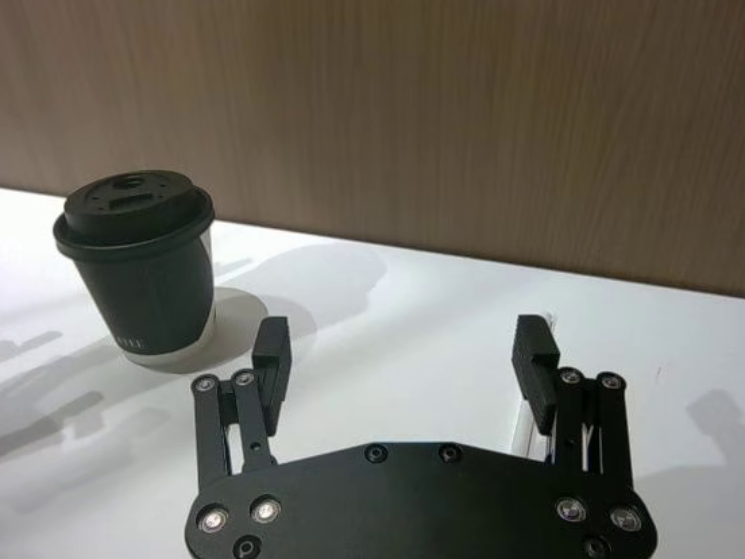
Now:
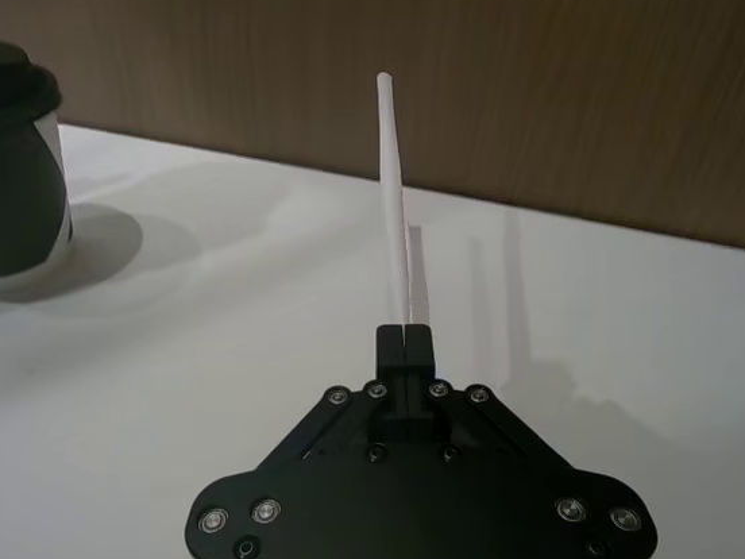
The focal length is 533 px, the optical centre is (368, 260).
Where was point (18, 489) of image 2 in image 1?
hidden
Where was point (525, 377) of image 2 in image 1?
hidden
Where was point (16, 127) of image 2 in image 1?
[189, 241]
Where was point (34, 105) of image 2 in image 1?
[200, 223]
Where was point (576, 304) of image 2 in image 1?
[653, 368]
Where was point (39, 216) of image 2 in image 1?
[197, 304]
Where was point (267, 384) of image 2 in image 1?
[384, 441]
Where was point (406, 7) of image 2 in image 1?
[483, 113]
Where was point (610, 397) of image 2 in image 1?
[689, 455]
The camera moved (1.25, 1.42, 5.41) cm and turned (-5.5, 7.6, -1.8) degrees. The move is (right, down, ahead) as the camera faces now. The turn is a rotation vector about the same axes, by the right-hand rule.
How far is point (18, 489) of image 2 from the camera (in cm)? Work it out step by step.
Match in image 1: hidden, so can't triangulate
Depth ≈ 19.0 cm
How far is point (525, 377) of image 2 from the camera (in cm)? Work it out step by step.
Match in image 1: hidden, so can't triangulate
Depth ≈ 25.3 cm
